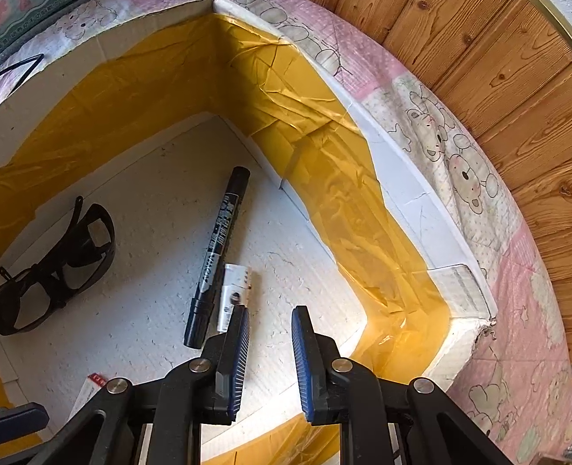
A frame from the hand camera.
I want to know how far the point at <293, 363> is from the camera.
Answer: 180 millimeters
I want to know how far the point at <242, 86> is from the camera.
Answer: 155 millimeters
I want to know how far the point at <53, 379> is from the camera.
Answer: 134 millimeters
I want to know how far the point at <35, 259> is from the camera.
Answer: 153 millimeters
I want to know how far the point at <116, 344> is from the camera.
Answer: 157 millimeters
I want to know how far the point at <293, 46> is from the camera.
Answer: 102 millimeters
